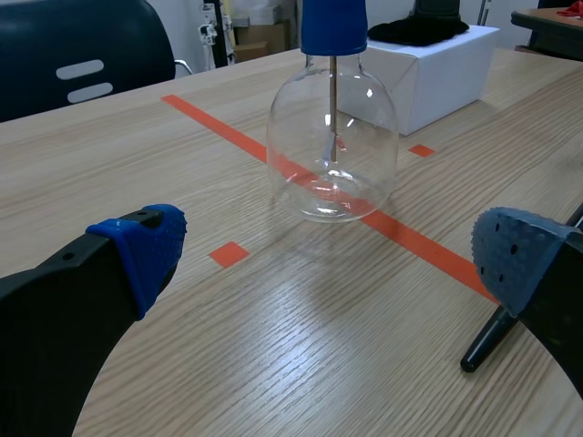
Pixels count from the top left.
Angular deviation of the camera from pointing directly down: 52 deg
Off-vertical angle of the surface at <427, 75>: 0 deg
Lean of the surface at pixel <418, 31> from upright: 83 deg
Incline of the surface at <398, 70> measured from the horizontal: 89 deg
